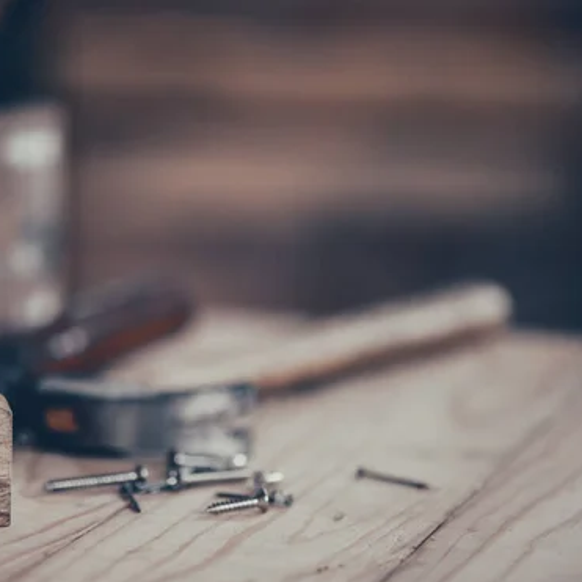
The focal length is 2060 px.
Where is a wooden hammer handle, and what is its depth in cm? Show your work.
Position in the image: (367, 338)
Endpoints: (192, 378), (509, 300)
Size in pixels = √((509 - 192)² + (378 - 300)²) = 326 px
Actual size ≈ 12.6 cm
Depth = focal length · actual size / size in pixels = 2060 · 12.6 / 326 = 79.6 cm
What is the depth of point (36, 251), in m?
0.838
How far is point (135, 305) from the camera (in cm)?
81.2
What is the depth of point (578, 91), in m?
1.069
